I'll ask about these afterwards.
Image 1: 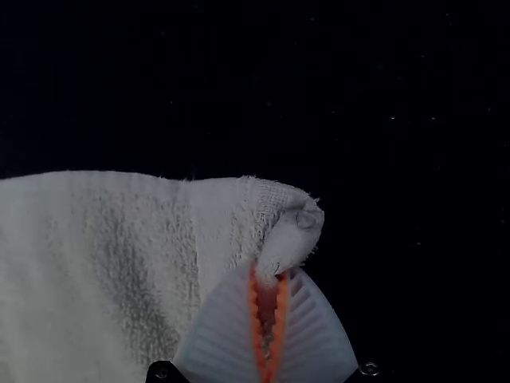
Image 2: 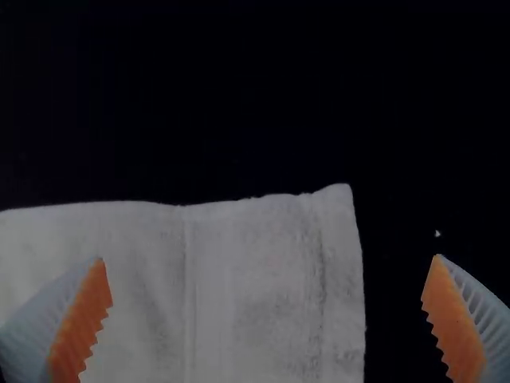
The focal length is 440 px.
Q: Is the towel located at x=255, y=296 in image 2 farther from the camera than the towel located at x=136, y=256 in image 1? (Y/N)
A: Y
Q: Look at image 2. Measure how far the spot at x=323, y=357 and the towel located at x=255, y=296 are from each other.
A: 0.043 metres
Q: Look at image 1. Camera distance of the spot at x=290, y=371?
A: 0.101 metres
